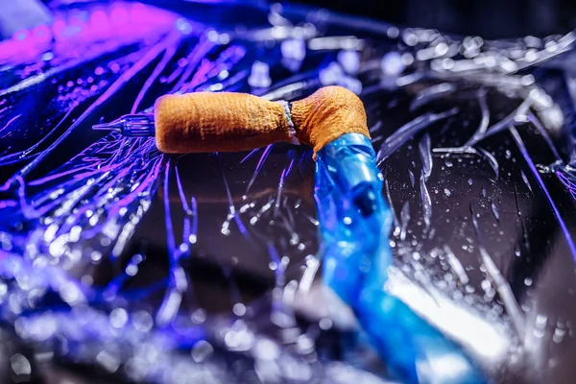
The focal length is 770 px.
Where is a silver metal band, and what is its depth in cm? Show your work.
Location: (289, 120)
Edges: (283, 100), (296, 144)
Apparent size = √((296 - 283)² + (144 - 100)²) = 46 px
Actual size ≈ 2.5 cm
Distance = focal length × actual size / apparent size = 770 × 2.5 / 46 = 41.8 cm
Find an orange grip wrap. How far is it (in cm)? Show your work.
Location: (254, 121)
Edges: (156, 125), (364, 115)
Apparent size = √((364 - 156)² + (125 - 115)²) = 208 px
Actual size ≈ 10.8 cm
Distance = focal length × actual size / apparent size = 770 × 10.8 / 208 = 40.0 cm
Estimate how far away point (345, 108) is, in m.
0.41
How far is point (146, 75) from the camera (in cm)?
49.0
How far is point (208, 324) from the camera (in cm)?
32.9
